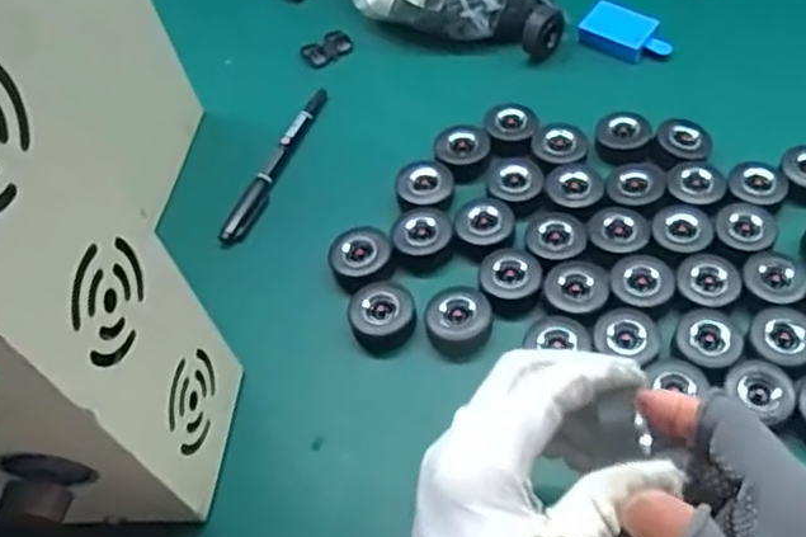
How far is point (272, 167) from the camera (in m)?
0.510
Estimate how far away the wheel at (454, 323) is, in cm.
43.6
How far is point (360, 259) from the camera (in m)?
0.456
